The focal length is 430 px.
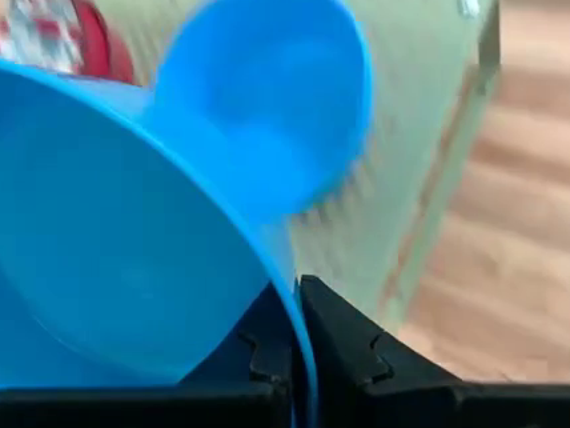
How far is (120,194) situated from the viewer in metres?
0.119

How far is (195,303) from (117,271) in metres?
0.027

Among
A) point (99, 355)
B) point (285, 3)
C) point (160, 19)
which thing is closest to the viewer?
point (99, 355)

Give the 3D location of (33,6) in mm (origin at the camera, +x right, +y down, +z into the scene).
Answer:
(-164, -136, 271)

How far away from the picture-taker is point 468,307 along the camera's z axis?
0.332 metres

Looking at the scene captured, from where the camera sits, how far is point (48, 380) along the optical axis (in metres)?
0.132

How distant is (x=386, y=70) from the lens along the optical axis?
0.762 feet

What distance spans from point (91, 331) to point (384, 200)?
15.3 centimetres

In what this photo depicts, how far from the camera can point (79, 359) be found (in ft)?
0.460

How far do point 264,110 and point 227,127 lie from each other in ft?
0.080

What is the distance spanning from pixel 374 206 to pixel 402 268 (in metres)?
0.141

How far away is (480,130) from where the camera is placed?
338 mm

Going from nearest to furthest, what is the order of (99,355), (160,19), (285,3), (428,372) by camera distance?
(428,372) → (99,355) → (285,3) → (160,19)

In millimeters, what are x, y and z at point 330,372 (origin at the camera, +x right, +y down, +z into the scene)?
(7, 26, 71)

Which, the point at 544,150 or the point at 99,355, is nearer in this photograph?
the point at 99,355

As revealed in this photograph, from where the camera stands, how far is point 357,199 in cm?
23.4

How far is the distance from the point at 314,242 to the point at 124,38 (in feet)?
0.695

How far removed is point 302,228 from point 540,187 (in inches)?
7.40

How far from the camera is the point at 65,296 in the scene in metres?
0.136

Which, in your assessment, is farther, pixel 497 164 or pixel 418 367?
pixel 497 164

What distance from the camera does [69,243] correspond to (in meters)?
0.128

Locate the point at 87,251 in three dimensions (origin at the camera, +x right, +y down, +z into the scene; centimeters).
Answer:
(-6.1, 1.2, 12.9)

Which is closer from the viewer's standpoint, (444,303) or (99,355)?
(99,355)
